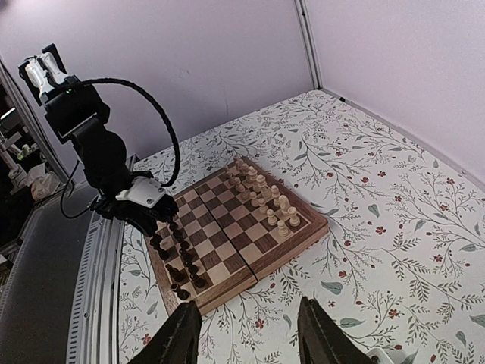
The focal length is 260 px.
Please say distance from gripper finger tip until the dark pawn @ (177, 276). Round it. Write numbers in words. Thirty-two centimetres.
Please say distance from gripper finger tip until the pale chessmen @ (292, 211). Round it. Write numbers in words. Thirty-two centimetres.
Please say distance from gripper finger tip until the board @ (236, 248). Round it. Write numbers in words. Thirty-two centimetres.
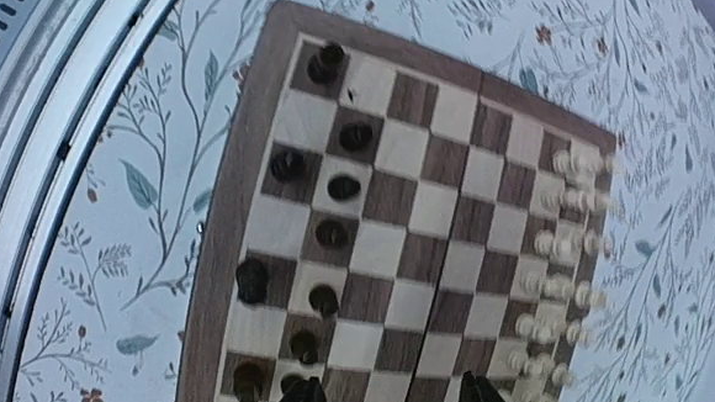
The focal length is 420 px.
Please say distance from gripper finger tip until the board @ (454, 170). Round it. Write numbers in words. Eighteen centimetres.
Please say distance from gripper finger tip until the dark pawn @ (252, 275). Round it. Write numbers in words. Fourteen centimetres.
